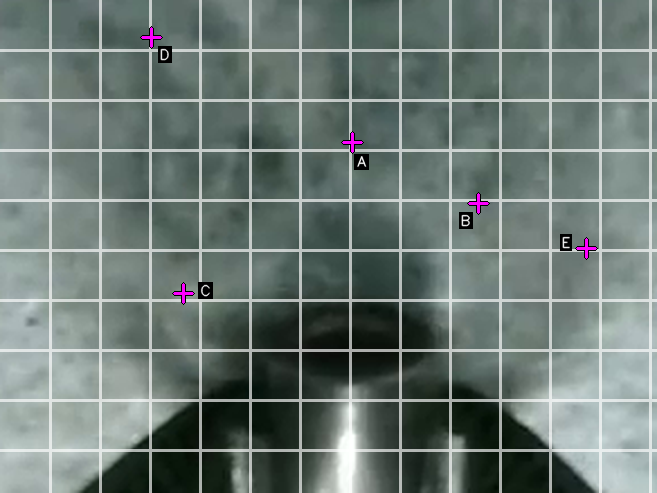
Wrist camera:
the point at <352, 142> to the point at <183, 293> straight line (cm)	2.8
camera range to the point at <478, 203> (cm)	11.8
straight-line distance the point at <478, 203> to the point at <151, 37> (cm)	4.1
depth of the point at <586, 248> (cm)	11.9
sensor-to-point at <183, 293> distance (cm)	12.3
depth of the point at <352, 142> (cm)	11.5
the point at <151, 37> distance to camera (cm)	11.2
